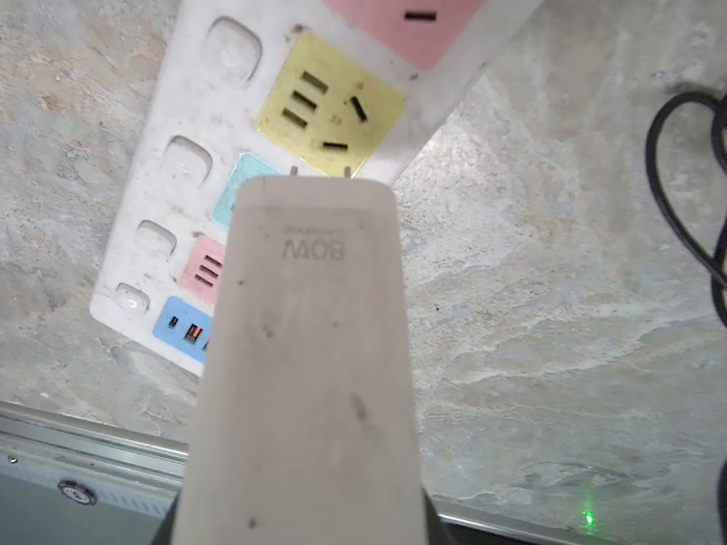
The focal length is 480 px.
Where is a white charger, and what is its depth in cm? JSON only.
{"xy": [304, 371], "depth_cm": 7.6}
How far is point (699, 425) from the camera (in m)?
0.220
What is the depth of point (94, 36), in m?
0.182
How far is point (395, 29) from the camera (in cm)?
12.3
